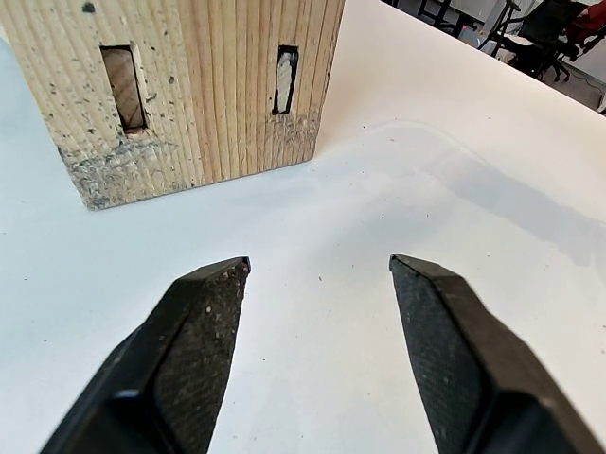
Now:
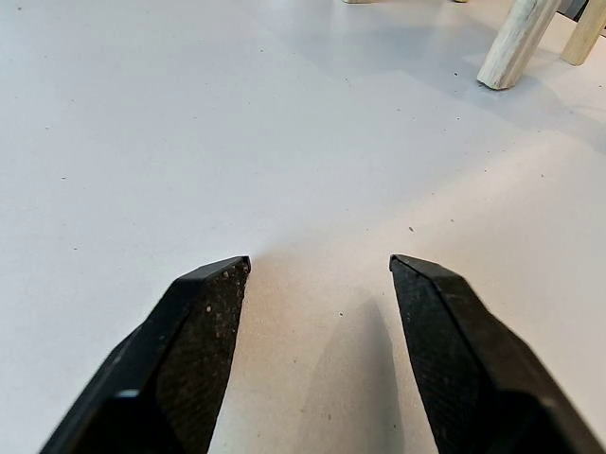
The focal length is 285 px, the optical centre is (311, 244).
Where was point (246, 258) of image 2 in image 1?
on the gripper
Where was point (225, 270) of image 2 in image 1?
on the gripper
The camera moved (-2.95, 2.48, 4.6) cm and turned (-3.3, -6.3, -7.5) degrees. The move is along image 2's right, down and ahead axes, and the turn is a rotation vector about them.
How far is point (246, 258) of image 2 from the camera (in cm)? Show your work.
Match in image 1: it moves with the camera, so can't triangulate
Depth by eye ≈ 9.3 cm
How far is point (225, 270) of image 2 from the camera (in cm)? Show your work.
Match in image 1: it moves with the camera, so can't triangulate
Depth by eye ≈ 8.1 cm
